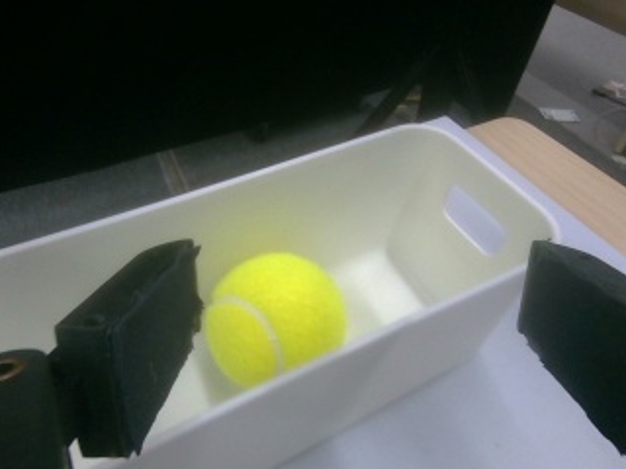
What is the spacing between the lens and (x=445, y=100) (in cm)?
138.6

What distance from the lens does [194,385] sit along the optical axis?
22.2 cm

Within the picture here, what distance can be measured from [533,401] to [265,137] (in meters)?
1.318

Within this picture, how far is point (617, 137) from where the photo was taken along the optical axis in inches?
59.01

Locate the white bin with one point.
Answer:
(454, 294)

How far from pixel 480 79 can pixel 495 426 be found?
127.7 centimetres

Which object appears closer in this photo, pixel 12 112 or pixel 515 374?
pixel 515 374

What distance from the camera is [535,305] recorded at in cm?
9.1

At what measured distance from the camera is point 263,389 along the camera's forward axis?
0.125 metres

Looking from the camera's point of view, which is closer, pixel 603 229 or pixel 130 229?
pixel 130 229

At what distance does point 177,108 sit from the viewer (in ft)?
3.461

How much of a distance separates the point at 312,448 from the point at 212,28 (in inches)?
37.16

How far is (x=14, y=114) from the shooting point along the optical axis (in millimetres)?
908

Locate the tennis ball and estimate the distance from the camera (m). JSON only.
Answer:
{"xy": [274, 315], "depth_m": 0.182}

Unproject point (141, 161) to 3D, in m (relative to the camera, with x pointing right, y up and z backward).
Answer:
(-0.543, 0.233, -1.357)

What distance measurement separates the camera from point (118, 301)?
68 millimetres

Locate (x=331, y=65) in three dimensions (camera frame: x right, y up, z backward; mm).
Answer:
(51, 460, -1151)

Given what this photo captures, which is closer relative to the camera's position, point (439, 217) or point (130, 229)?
point (130, 229)

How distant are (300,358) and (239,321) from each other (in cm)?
3.1
